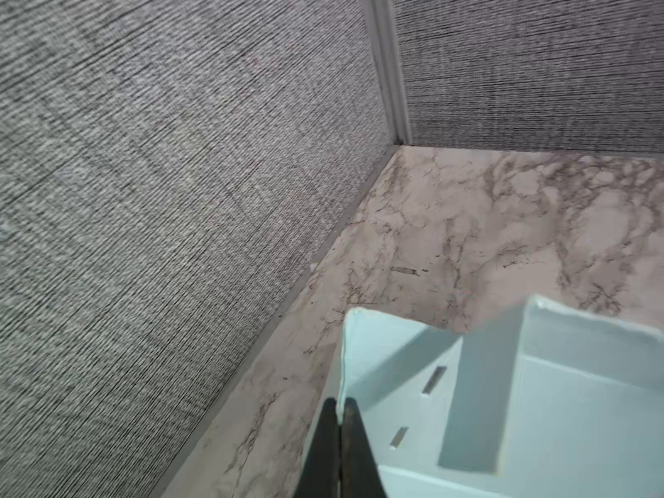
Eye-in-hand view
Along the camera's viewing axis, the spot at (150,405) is 36.5 cm out.
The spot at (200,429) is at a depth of 39.5 cm.
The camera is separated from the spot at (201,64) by 33.3 cm.
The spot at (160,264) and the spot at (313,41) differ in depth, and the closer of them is the spot at (160,264).
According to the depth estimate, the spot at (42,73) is 23.9 cm from the camera.
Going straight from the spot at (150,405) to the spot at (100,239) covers 21.3 cm.
